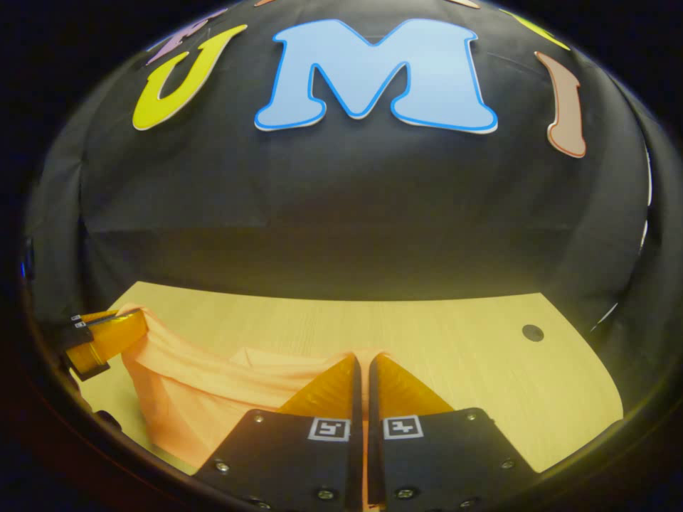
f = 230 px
<question>Depth ordering question: point (x=457, y=243) in front of point (x=288, y=139) relative to the camera? Write 1 for yes and 0 for no.</question>
<answer>0</answer>
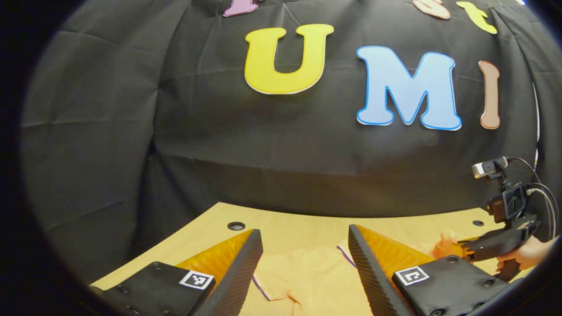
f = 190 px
<question>Depth ordering question: point (x=189, y=122) in front of point (x=445, y=83) relative to the camera? Write 1 for yes and 0 for no.</question>
<answer>0</answer>
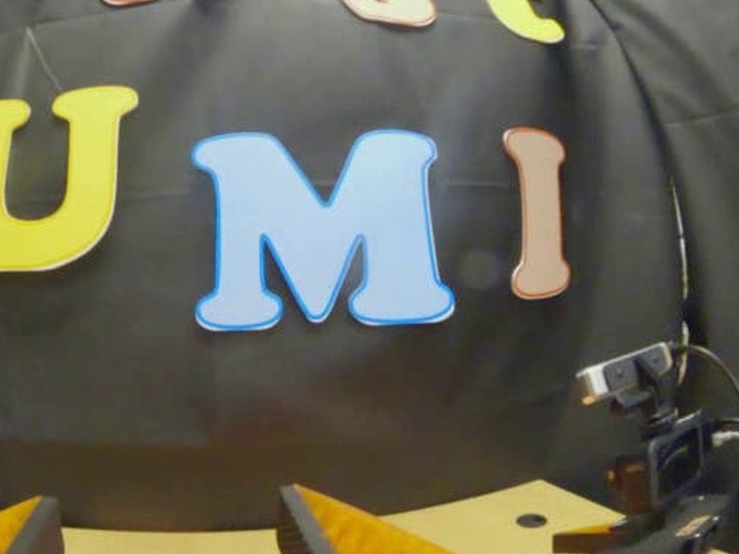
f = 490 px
<question>Depth ordering question: point (x=458, y=20) in front of point (x=179, y=115) relative to the camera? Write 1 for yes and 0 for no.</question>
<answer>0</answer>
